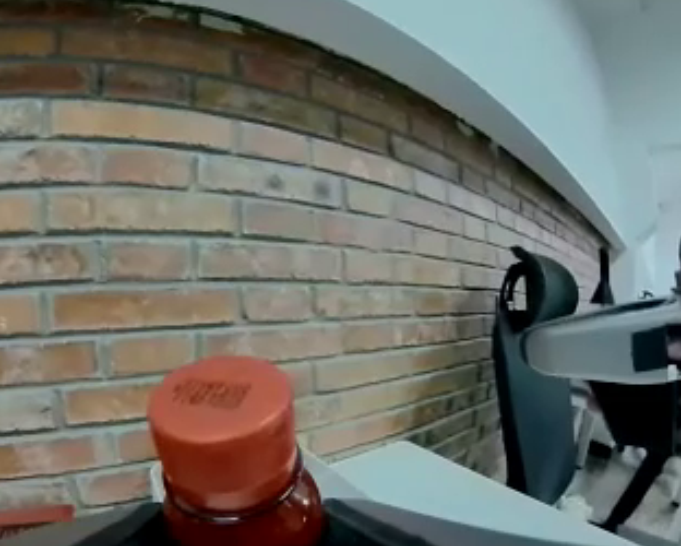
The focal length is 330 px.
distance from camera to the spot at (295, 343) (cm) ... 47.0
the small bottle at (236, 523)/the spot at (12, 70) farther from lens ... spot at (12, 70)
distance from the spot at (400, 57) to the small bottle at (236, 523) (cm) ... 63.3
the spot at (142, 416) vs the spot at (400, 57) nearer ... spot at (142, 416)
